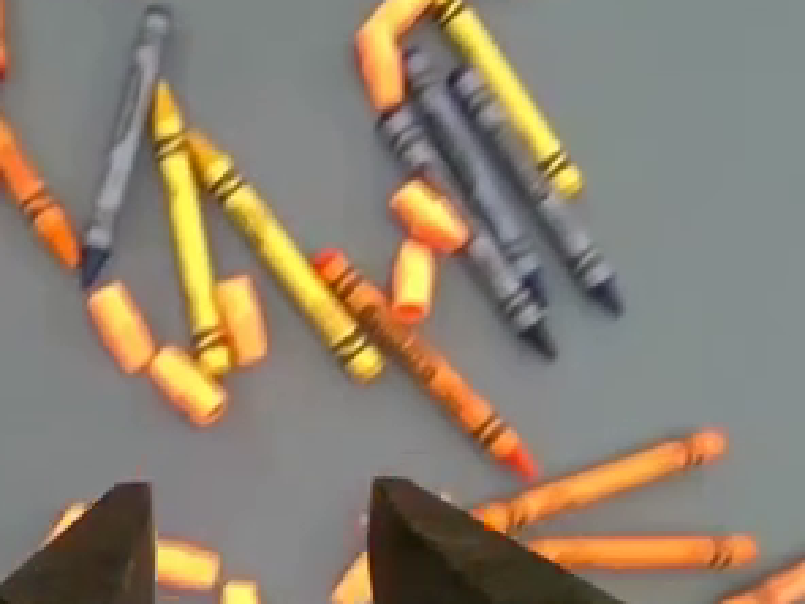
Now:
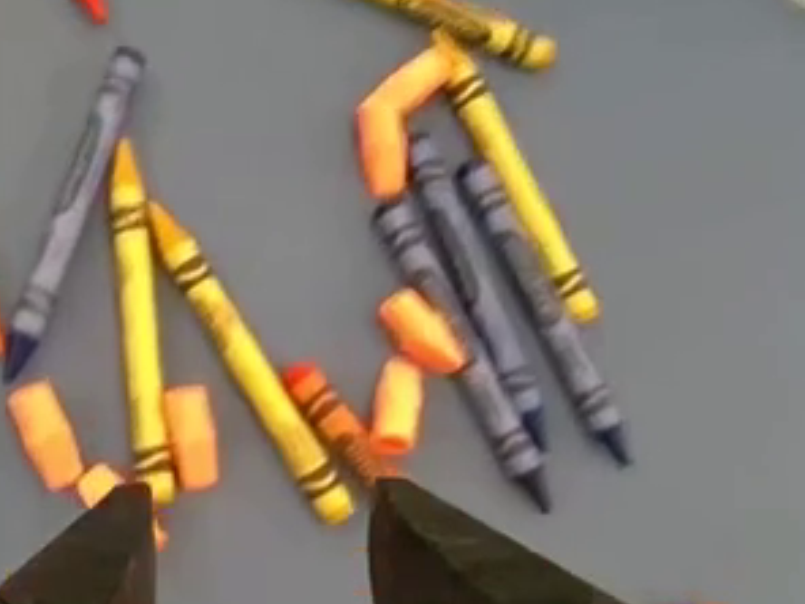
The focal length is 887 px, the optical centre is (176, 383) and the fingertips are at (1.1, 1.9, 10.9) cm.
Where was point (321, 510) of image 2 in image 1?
[353, 370]
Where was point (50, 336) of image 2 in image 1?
[116, 247]
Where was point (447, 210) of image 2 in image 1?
[442, 112]
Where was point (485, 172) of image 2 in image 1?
[472, 76]
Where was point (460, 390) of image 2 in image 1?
[466, 261]
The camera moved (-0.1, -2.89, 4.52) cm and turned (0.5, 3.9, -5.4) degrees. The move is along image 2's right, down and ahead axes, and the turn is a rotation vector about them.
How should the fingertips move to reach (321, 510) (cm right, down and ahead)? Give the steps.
Same point in image 1: (353, 370)
Lens distortion: small
With the camera's turn undone = (353, 370) rotated by (-0.5, -3.9, 5.4) degrees = (291, 392)
Disparity in y = 392 - 510 = -118 px
Pixels from centre = 392 - 383 = 9 px
Depth = (focal length × move down - pixels from centre × move ahead) / disparity = (887 × (-2.89) - 9 × 4.52) / (-118) = (-2563.43 - 40.68) / (-118) = -2604.11 / (-118) = 22.1 cm
Right of the camera = (x - centre x) × depth / focal length = (321 - 176) × 22.1 / 887 = 3.6 cm
Down from the camera = (y - centre y) × depth / focal length = (510 - 383) × 22.1 / 887 = 3.2 cm
From the fingertips = (right, down, depth) - fingertips = (3.6, 3.2, 22.1) - (1.1, 1.9, 10.9) = (2.5, 1.3, 11.2) cm
Would closing now pinch that exact spot? no
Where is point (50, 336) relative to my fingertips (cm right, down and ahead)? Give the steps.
Same point in image 1: (116, 247)
Lens distortion: small
With the camera's turn undone = (116, 247) rotated by (-0.5, -3.9, 5.4) degrees = (68, 246)
Disparity in y = 246 - 336 = -90 px
Pixels from centre = 246 - 383 = -137 px
Depth = (focal length × move down - pixels from centre × move ahead) / disparity = (887 × (-2.89) - (-137) × 4.52) / (-90) = (-2563.43 - (-619.24)) / (-90) = -1944.19 / (-90) = 21.6 cm
Right of the camera = (x - centre x) × depth / focal length = (50 - 176) × 21.6 / 887 = -3.1 cm
Down from the camera = (y - centre y) × depth / focal length = (336 - 383) × 21.6 / 887 = -1.1 cm
From the fingertips = (right, down, depth) - fingertips = (-3.1, -1.1, 21.6) - (1.1, 1.9, 10.9) = (-4.2, -3.0, 10.7) cm
Would closing now pinch that exact spot? no
